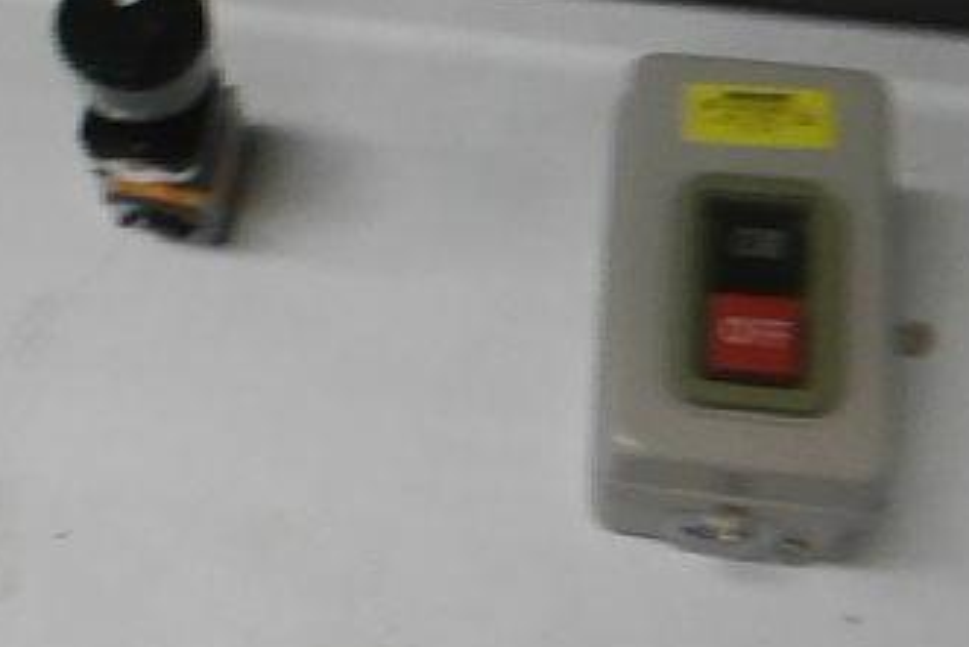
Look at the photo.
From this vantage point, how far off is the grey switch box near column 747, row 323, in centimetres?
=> 29.7 cm
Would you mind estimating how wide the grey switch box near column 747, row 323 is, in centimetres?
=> 5.9 cm
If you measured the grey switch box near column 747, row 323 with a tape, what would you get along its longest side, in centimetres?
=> 10.9 cm
